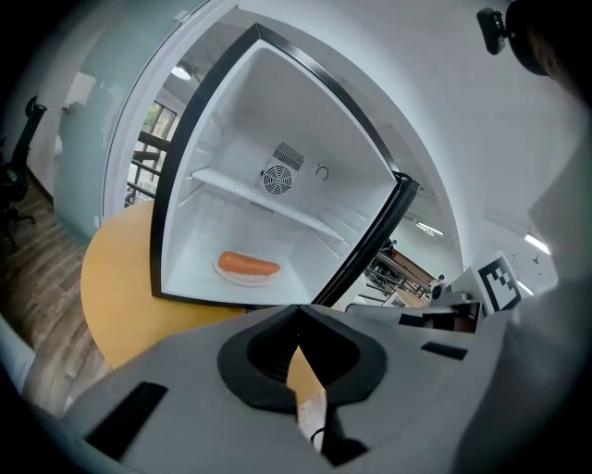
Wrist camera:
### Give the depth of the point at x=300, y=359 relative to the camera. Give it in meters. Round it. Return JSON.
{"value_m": 0.27}

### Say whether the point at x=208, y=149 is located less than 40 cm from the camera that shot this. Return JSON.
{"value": true}

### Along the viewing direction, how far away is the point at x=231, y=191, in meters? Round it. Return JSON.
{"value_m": 0.20}

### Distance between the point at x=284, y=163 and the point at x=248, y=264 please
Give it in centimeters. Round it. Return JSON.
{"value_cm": 30}

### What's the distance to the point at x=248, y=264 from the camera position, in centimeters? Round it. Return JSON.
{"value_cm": 34}

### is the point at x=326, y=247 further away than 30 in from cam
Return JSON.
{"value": false}

